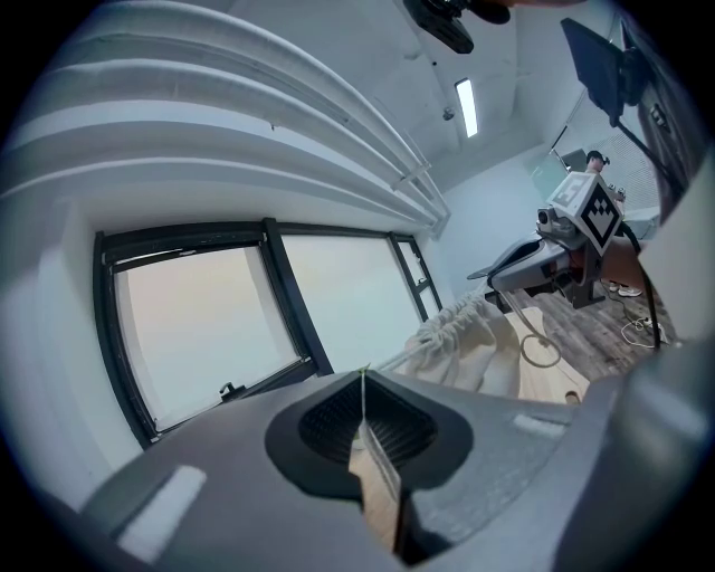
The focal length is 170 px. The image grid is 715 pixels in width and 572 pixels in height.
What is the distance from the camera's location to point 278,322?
82.9 centimetres

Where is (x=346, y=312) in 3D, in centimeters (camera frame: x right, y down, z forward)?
(-9.0, 16.9, 120.1)

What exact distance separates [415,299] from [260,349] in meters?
1.810

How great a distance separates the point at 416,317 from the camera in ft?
6.603

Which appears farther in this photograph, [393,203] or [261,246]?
[393,203]

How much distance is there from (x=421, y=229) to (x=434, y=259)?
0.556m

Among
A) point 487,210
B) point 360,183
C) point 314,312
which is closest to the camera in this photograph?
point 314,312

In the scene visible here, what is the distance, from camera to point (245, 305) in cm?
72.4

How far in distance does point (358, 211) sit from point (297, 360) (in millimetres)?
1110

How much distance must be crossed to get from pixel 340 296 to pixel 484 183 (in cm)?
345.5

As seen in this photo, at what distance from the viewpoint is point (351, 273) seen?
138.0 centimetres

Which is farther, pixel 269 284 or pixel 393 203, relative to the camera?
pixel 393 203

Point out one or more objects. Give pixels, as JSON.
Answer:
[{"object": "bag", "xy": [482, 335]}]

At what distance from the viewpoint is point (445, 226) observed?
300.7cm

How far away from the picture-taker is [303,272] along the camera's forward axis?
1.035m

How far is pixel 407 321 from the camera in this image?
1805 mm

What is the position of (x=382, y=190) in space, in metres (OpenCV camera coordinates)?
(0.222, -0.941, 1.463)

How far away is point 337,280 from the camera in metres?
1.237
